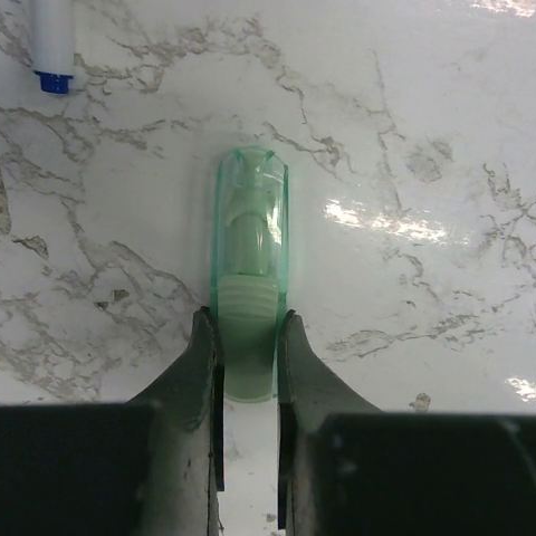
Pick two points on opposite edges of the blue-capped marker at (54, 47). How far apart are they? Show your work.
Actual span ~ 1.1 cm
Opposite edges: (31, 47), (74, 47)
Span in pixels = 74 - 31 = 43 px
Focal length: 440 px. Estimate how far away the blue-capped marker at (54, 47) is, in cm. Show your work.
Distance = focal length * actual span / span in pixels = 440 * 1.1 / 43 = 11.3 cm
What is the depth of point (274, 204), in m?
0.131
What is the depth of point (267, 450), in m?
0.178
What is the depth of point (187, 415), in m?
0.069
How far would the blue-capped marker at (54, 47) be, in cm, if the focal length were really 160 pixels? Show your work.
Distance = focal length * actual span / span in pixels = 160 * 1.1 / 43 = 4.1 cm
